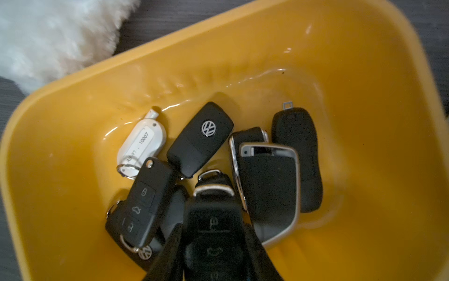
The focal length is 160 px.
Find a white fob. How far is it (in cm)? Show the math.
Pixel: (142, 143)
Edge pixels: (121, 174), (158, 122)
Span in the image = sqrt((158 - 121)**2 + (174 - 122)**2) = 64 px
Physical span ~ 5.2 cm
Depth = focal length * physical span / span in the image = 160 * 5.2 / 64 = 13.0 cm
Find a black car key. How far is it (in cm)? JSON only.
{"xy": [214, 250], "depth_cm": 6.9}
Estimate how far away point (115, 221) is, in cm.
13.4
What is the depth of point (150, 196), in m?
0.122
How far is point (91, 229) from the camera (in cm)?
12.7
